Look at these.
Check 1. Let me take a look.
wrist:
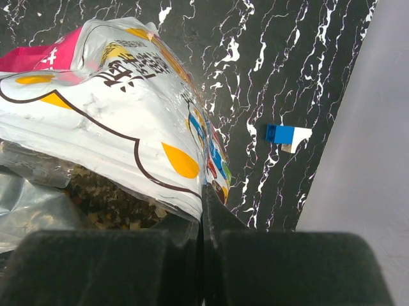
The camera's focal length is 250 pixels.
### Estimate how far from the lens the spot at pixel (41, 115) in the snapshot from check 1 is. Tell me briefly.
Close to 11.4 centimeters.

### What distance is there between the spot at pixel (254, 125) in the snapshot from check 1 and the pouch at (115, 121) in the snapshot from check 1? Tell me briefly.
My estimate is 37.5 centimeters.

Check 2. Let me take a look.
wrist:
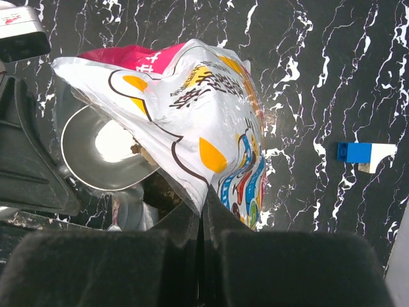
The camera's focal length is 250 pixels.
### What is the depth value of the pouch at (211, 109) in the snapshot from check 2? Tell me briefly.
I'd say 15.7 centimeters.

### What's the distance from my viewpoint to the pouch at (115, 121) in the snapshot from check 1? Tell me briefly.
I'd say 11.9 centimeters.

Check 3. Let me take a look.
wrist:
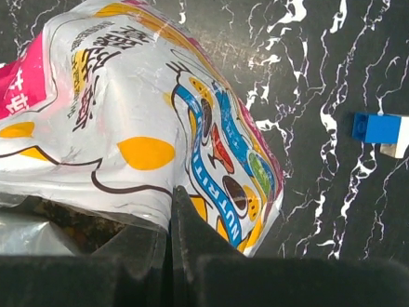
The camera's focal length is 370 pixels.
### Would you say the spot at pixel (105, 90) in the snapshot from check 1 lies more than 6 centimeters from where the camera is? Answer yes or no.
yes

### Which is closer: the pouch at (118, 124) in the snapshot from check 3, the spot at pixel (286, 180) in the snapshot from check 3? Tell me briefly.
Looks like the pouch at (118, 124) in the snapshot from check 3.

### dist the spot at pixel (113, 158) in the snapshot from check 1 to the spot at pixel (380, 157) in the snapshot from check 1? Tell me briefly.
Around 48.7 centimeters, point to point.

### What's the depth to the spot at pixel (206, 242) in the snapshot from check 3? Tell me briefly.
That's 8.9 centimeters.

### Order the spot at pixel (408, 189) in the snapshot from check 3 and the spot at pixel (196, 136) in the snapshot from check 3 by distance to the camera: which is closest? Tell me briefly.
Should be the spot at pixel (196, 136) in the snapshot from check 3.

